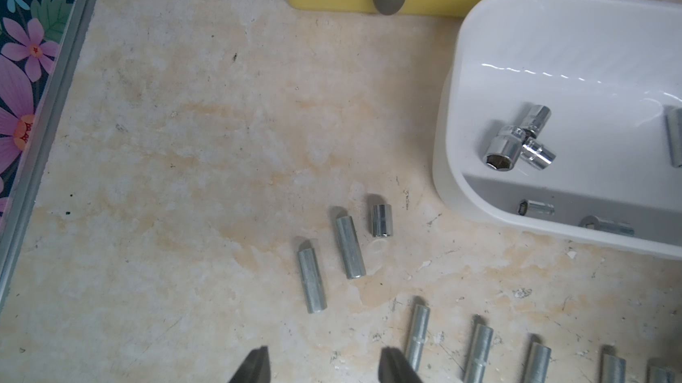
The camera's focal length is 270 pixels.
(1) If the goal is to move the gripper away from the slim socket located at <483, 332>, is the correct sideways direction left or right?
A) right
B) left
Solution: B) left
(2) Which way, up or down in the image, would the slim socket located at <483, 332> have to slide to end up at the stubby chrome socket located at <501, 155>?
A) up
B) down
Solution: A) up
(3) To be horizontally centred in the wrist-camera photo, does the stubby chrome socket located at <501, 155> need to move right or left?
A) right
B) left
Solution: B) left
